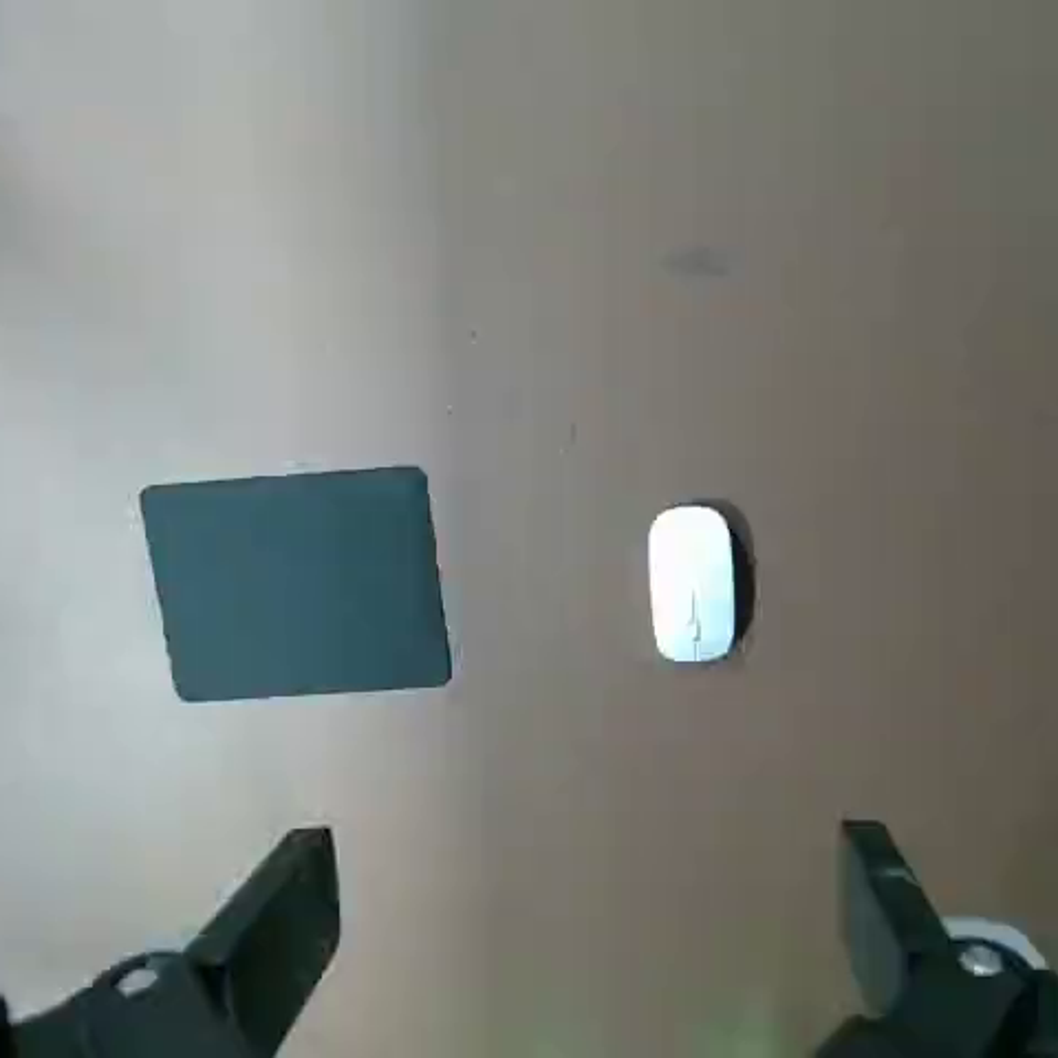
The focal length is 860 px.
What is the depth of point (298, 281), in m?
0.57
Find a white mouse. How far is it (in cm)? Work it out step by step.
Location: (691, 538)
Endpoints: (688, 505), (697, 661)
Span in pixels = sqrt((697 - 688)**2 + (661 - 505)**2) = 156 px
Actual span ~ 11.1 cm
Depth = focal length * actual span / span in pixels = 860 * 11.1 / 156 = 61.2 cm
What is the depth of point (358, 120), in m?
0.56
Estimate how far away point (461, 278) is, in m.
0.57
